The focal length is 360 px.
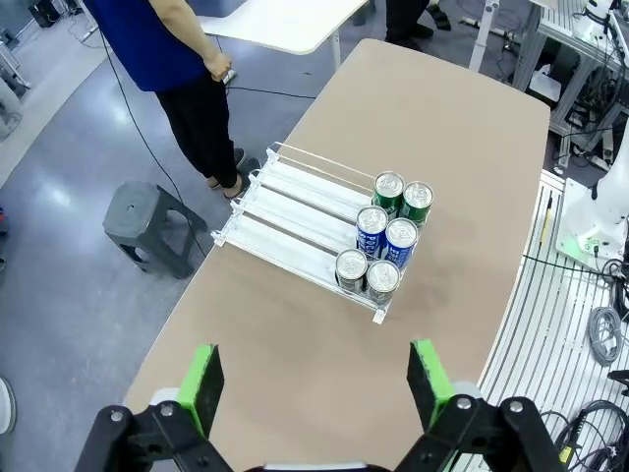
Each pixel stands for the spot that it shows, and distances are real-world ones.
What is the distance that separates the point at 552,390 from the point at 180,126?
1571 mm

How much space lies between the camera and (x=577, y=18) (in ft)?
3.861

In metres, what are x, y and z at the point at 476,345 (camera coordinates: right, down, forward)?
(0.303, 0.201, 0.601)

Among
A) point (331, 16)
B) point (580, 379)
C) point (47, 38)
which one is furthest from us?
point (47, 38)

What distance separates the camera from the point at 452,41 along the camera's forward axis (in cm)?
218.8

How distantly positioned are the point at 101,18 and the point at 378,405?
123.3 cm

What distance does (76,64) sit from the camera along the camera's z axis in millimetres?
2649

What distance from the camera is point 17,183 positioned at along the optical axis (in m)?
2.136

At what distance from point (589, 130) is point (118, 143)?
2.987 meters

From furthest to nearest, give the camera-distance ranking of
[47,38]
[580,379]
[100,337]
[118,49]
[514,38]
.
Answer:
[47,38] > [514,38] > [100,337] > [118,49] > [580,379]

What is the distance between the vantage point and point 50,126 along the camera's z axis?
7.683ft

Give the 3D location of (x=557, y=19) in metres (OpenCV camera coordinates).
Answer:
(1.188, -1.077, 1.193)

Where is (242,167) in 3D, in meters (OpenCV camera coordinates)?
(-0.405, -0.393, 1.904)

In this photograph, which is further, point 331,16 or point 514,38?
point 514,38

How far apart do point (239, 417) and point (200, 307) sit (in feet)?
0.765

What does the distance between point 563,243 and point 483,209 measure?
1.034 feet

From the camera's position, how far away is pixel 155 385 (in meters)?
0.626

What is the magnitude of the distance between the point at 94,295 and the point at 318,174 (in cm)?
158.4

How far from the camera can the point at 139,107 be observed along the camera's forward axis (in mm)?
2201

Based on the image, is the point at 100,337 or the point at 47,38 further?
the point at 47,38

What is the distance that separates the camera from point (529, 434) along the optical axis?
0.076 metres

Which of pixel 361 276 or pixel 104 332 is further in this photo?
pixel 104 332

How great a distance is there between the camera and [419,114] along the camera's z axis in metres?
0.816
